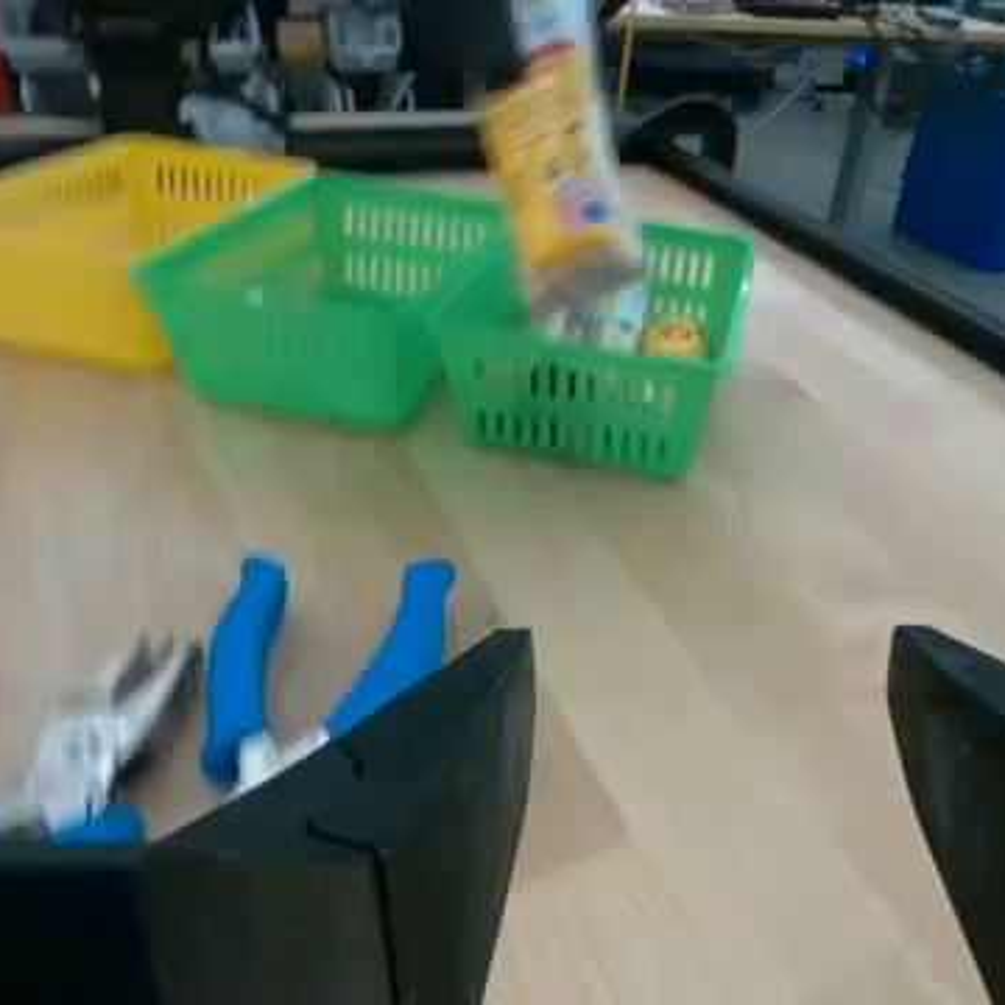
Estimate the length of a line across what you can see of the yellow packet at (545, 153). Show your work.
True size ≈ 3.4 cm
Edge pixels: (492, 166), (609, 138)
Apparent size = √((609 − 492)² + (166 − 138)²) = 120 px
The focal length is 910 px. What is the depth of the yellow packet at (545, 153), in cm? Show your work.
Distance = focal length × true size / apparent size = 910 × 3.4 / 120 = 25.8 cm
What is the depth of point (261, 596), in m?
0.260
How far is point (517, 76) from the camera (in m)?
0.246
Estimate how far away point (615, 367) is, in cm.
32.1
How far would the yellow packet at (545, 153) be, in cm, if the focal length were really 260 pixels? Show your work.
Distance = focal length × true size / apparent size = 260 × 3.4 / 120 = 7.4 cm
